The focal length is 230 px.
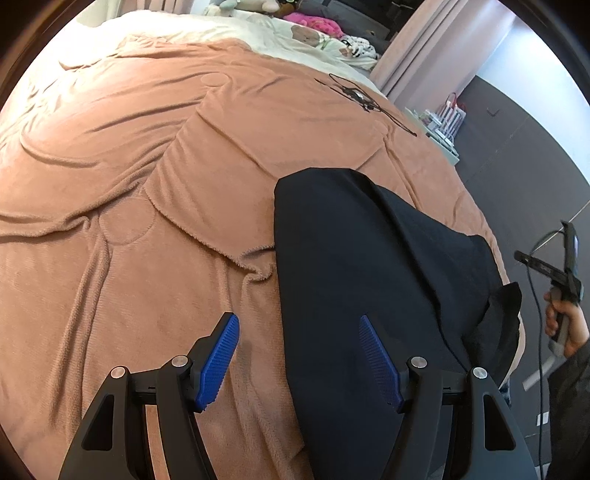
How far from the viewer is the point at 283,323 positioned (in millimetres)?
140

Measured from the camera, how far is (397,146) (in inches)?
16.70

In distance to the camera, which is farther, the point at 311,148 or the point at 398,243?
the point at 311,148

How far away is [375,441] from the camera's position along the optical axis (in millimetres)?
101

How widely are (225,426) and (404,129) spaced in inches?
27.74

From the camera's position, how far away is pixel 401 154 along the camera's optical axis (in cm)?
41.1

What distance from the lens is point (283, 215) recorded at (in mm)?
174

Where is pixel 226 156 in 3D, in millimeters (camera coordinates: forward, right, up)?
(216, -73, 105)

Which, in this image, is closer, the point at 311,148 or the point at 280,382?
the point at 280,382

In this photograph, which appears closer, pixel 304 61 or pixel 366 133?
pixel 366 133

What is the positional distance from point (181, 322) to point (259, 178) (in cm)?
15.3

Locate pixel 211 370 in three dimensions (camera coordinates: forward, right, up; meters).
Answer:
(0.073, -0.032, -0.043)

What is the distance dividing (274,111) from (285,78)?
0.17 meters

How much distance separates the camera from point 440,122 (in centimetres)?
105.3

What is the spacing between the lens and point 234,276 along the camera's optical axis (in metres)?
0.15

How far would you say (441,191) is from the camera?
0.42 metres

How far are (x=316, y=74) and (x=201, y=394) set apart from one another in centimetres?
73.1

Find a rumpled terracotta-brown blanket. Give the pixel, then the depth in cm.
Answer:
(129, 177), 15.1 cm
